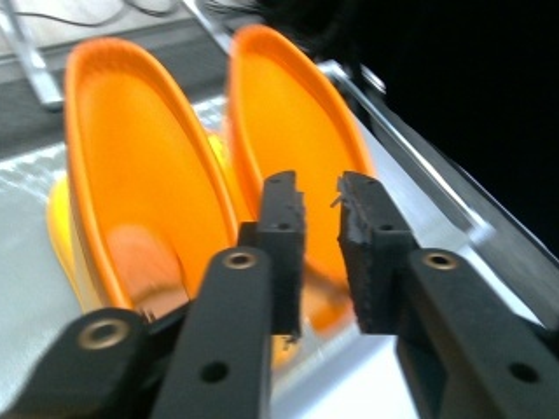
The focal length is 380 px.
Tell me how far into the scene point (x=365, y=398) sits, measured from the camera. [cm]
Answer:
45.2 centimetres.
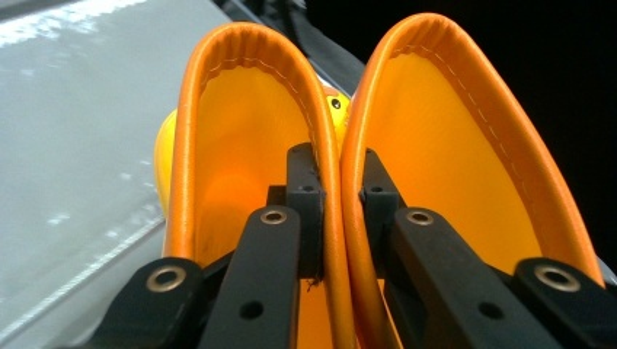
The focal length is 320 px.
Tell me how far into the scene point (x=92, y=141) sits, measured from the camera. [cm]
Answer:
47.1 centimetres.
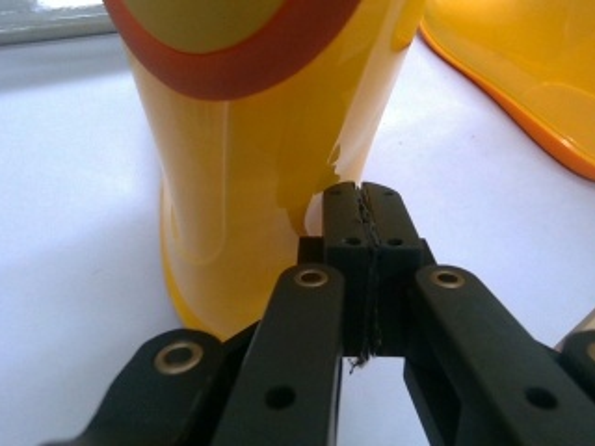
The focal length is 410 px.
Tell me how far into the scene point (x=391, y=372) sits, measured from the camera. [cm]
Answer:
15.1 centimetres.
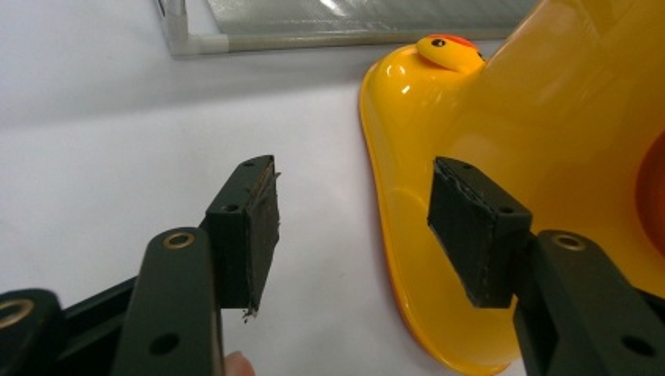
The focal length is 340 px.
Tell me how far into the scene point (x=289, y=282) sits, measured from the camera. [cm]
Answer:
15.5 centimetres.
